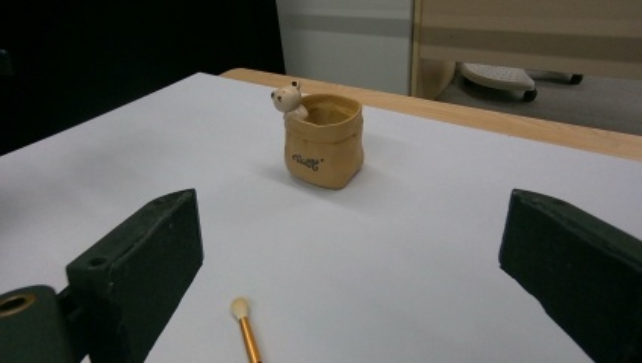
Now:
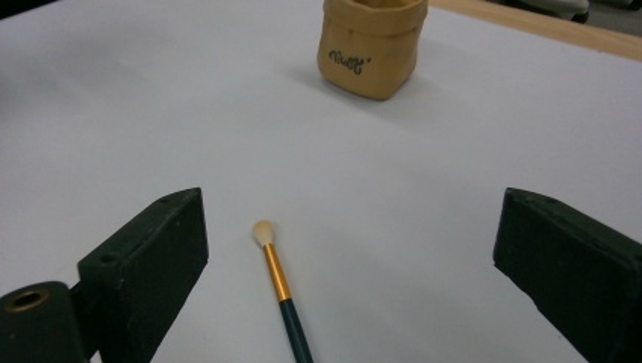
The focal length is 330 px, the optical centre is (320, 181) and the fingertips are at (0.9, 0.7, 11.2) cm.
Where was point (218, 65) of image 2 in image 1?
[204, 169]
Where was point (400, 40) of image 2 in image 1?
[344, 144]
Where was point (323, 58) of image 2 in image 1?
[288, 160]
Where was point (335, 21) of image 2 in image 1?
[293, 134]
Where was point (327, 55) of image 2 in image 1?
[291, 157]
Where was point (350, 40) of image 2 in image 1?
[306, 146]
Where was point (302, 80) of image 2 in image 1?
[273, 177]
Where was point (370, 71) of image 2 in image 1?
[324, 168]
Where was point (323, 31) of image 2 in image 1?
[286, 141]
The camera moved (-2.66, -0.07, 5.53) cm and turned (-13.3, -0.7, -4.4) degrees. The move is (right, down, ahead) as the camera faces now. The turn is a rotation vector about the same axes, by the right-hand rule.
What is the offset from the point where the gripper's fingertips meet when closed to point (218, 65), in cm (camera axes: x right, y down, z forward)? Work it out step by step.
In image 1: (204, 169)
Lens distortion: small
With the camera's turn undone = (204, 169) rotated by (13.3, 0.7, 4.4) degrees = (208, 81)
Shift in y = 81 - 65 = 16 px
Pixels from centre = 81 - 181 = -100 px
Depth = (focal length * move down - pixels from centre * move ahead) / shift = (330 * (-0.07) - (-100) * 5.53) / 16 = (-23.1 - (-553)) / 16 = 529.9 / 16 = 33.1 cm
Right of the camera = (x - centre x) * depth / focal length = (218 - 320) * 33.1 / 330 = -10.2 cm
Down from the camera = (y - centre y) * depth / focal length = (65 - 181) * 33.1 / 330 = -11.6 cm
From the fingertips = (right, down, depth) - fingertips = (-10.2, -11.6, 33.1) - (0.9, 0.7, 11.2) = (-11.1, -12.3, 21.9) cm
Would the fingertips close on that exact spot? no
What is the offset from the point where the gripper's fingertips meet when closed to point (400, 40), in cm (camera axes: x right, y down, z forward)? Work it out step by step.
In image 1: (344, 144)
Lens distortion: small
With the camera's turn undone = (344, 144) rotated by (13.3, 0.7, 4.4) degrees = (355, 65)
Shift in x = 355 - 400 = -45 px
Pixels from centre = 355 - 320 = 35 px
Depth = (focal length * move right - pixels from centre * move ahead) / shift = (330 * (-2.66) - 35 * 5.53) / (-45) = (-877.8 - 193.55) / (-45) = -1071.35 / (-45) = 23.8 cm
Right of the camera = (x - centre x) * depth / focal length = (400 - 320) * 23.8 / 330 = 5.8 cm
Down from the camera = (y - centre y) * depth / focal length = (40 - 181) * 23.8 / 330 = -10.2 cm
From the fingertips = (right, down, depth) - fingertips = (5.8, -10.2, 23.8) - (0.9, 0.7, 11.2) = (4.9, -10.9, 12.6) cm
Would the fingertips close on that exact spot? no
